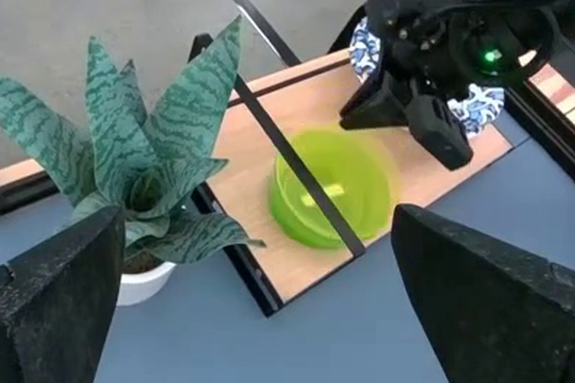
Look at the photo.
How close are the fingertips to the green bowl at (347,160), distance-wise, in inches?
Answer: 16.1 in
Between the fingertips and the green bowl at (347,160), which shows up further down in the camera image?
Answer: the fingertips
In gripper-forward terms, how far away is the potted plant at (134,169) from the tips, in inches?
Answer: 7.9 in
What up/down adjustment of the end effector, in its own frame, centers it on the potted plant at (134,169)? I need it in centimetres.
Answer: down by 6.9 cm
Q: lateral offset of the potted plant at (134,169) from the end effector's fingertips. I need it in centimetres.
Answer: left by 6.8 cm
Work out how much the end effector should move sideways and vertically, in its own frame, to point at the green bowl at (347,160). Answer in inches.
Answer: right by 5.0 in, down by 5.1 in
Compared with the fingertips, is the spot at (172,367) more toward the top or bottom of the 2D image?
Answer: bottom
